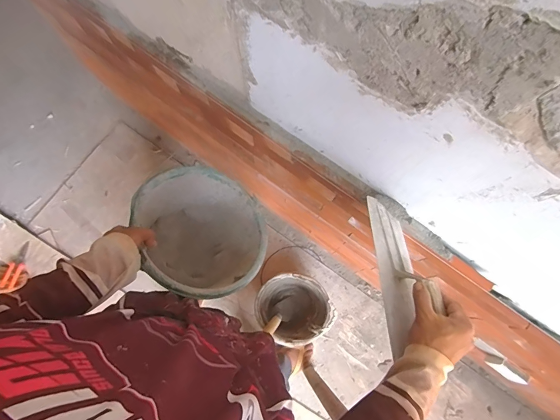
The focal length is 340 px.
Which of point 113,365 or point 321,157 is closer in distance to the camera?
point 113,365

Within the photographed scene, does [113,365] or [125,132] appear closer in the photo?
[113,365]

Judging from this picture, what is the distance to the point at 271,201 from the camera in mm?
1325

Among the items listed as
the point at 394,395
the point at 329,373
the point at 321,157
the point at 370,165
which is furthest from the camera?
the point at 329,373

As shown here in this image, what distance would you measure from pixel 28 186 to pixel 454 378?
1933 mm

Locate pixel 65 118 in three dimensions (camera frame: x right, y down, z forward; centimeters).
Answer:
(-100.2, -42.5, 161.1)

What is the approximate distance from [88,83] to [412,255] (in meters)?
1.55

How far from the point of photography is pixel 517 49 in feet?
0.95

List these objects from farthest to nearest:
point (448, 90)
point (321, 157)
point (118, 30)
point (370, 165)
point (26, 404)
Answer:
point (118, 30) > point (321, 157) > point (370, 165) > point (448, 90) > point (26, 404)

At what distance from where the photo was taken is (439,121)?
0.42 metres

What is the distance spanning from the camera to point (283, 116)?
68.7cm

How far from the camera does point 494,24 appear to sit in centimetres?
28.6

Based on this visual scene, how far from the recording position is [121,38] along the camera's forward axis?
834 mm

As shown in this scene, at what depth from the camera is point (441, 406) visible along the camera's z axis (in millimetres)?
1272

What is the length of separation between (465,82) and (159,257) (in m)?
0.62

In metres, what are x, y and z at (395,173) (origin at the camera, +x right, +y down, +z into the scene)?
(0.193, -0.061, 0.578)

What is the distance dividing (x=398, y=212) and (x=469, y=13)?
418mm

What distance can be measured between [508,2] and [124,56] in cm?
91.8

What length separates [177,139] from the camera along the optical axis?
1.55 m

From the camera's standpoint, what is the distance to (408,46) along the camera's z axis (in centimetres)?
35.9

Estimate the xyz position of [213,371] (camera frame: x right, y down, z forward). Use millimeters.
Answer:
(-72, 173, 371)

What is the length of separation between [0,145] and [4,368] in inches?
70.07

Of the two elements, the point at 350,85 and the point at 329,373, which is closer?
the point at 350,85
